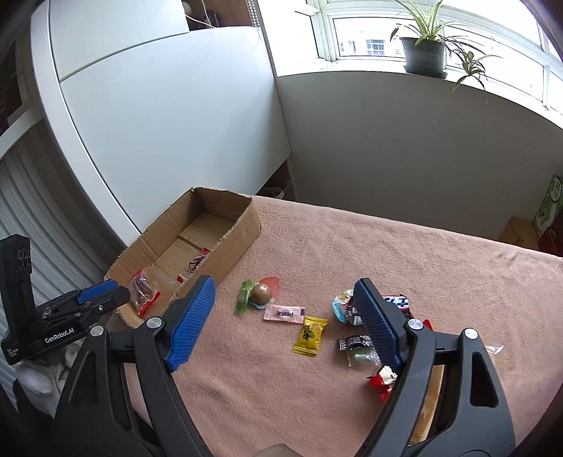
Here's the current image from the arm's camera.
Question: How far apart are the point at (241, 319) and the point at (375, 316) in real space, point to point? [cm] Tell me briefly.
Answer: Looks like 21.0 cm.

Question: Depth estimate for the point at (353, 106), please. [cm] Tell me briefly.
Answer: I'd say 58.4 cm.

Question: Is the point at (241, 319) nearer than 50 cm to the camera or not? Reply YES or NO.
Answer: YES

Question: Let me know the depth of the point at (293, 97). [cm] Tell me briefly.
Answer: 65.2 cm or so.

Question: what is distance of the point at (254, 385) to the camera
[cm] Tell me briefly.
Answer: Its depth is about 18.6 cm.

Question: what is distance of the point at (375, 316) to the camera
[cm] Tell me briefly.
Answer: Somewhere near 8.1 cm.

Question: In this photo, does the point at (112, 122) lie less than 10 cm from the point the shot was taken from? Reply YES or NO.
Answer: NO

